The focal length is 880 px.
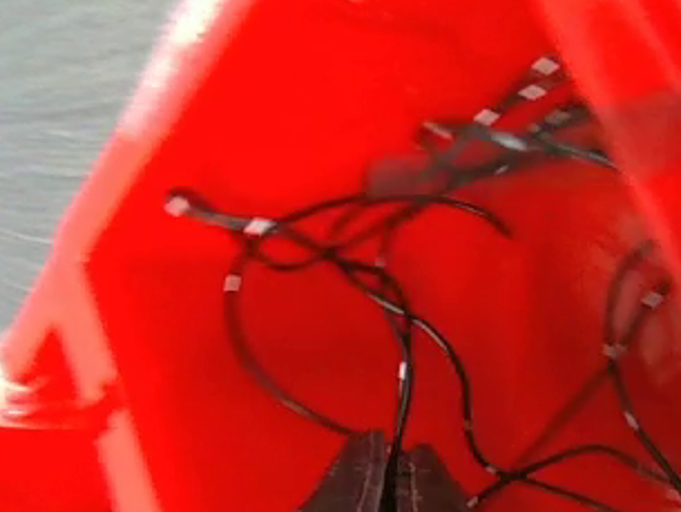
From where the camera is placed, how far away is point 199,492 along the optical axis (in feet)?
0.48

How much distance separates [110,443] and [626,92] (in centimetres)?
11.6

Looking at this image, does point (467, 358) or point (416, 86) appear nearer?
point (416, 86)

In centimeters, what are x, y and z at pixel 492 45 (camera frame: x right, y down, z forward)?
(2.4, -3.2, 13.7)

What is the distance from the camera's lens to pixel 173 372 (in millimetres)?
156

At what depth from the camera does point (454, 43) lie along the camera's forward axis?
5.25 inches

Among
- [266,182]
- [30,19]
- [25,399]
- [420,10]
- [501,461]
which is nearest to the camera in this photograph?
[420,10]

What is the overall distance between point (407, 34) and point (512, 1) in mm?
16

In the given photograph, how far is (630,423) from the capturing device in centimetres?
15.5

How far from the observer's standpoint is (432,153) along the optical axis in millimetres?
159

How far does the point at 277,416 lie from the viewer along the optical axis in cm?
15.9

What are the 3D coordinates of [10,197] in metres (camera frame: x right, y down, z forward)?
(-0.149, -0.025, 0.413)

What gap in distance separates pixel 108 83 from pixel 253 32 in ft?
0.73

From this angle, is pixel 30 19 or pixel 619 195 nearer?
pixel 619 195

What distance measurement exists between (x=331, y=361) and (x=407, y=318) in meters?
0.02

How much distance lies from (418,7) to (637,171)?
0.06 m

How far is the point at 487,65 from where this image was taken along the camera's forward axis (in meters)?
0.14

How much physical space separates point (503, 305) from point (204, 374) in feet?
0.20

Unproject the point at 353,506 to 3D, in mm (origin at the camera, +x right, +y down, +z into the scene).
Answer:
(2, 31, 106)

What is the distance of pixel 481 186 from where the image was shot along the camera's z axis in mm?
170

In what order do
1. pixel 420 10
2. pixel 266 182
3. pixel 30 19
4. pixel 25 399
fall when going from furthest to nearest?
pixel 30 19
pixel 25 399
pixel 266 182
pixel 420 10

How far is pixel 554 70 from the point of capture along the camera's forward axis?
0.15 m

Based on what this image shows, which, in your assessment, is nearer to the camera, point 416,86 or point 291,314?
point 416,86
